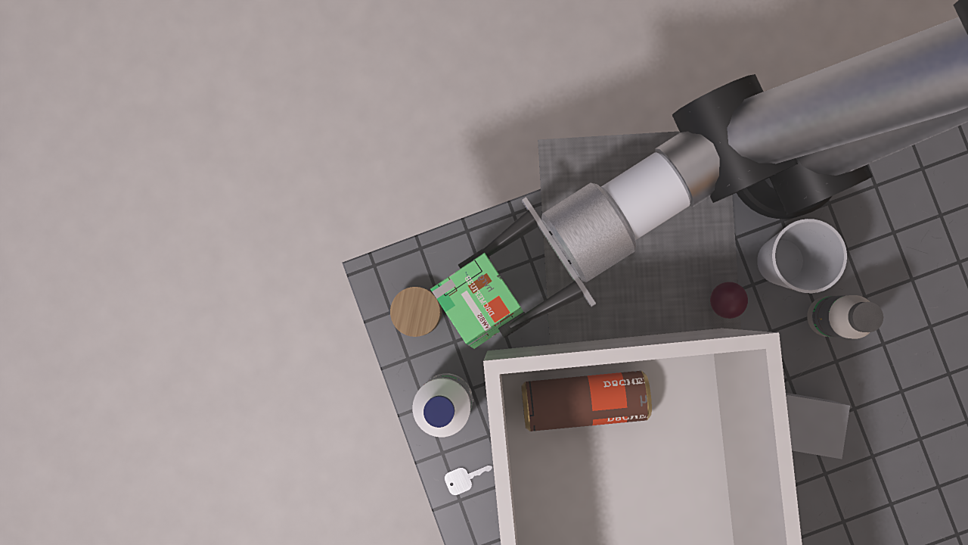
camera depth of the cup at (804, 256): 106 cm
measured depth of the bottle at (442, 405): 94 cm
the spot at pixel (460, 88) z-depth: 169 cm
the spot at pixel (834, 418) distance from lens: 100 cm
